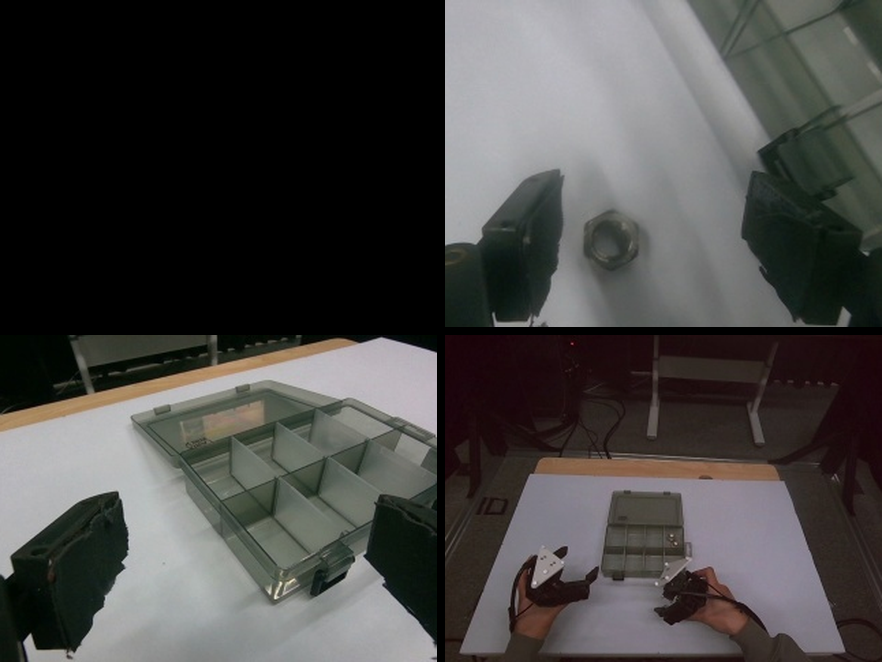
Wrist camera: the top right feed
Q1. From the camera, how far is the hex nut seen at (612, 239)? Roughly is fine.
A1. roughly 13 cm

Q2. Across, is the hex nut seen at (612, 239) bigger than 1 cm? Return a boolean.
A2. true

